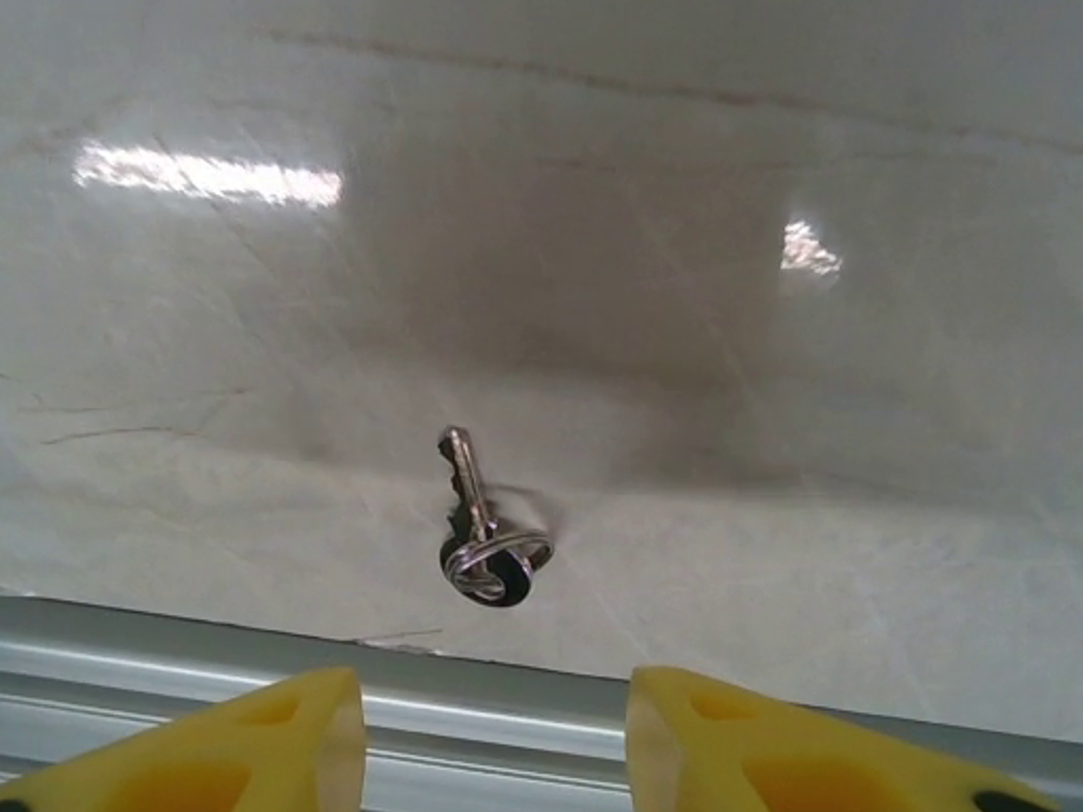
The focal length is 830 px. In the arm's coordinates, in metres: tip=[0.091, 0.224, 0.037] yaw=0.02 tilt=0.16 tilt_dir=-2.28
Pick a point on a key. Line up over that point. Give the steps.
Key: at (481, 514)
Where the gripper would land: (510, 546)
Gap right in the image ≈ -0.004 m
Gap up in the image ≈ 0.004 m
Image right, in the arm's axes = (cos(yaw), sin(yaw)) = (cos(0.02), sin(0.02)) = (1.000, 0.020)
Image up, in the arm's axes = (-sin(yaw), cos(yaw)) = (-0.020, 1.000)
Move = gap right × image right + gap up × image up = -0.004 × (1.000, 0.020) + 0.004 × (-0.020, 1.000) = (-0.004, 0.004) m
Goal = tip + move = (0.091, 0.224) + (-0.004, 0.004) = (0.087, 0.228) m
Length of the move = √((-0.004)² + 0.004²) = 0.006 m
Lined up already (within 0.02 m)? 0.006 < 0.02, so yes
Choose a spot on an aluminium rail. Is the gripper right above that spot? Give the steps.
Aluminium rail: at (66, 650)
Where the gripper would land: (510, 546)
Gap right in the image ≈ -0.078 m
Gap up in the image ≈ -0.034 m
Image right, in the arm's axes = (cos(yaw), sin(yaw)) = (cos(0.02), sin(0.02)) = (1.000, 0.020)
Image up, in the arm's axes = (-sin(yaw), cos(yaw)) = (-0.020, 1.000)
Move = gap right × image right + gap up × image up = -0.078 × (1.000, 0.020) + (-0.034) × (-0.020, 1.000) = (-0.077, -0.036) m
Goal = tip + move = (0.091, 0.224) + (-0.077, -0.036) = (0.014, 0.188) m
Length of the move = √((-0.077)² + (-0.036)²) = 0.085 m
Lined up (within 0.02 m)? 0.085 ≥ 0.02, so no
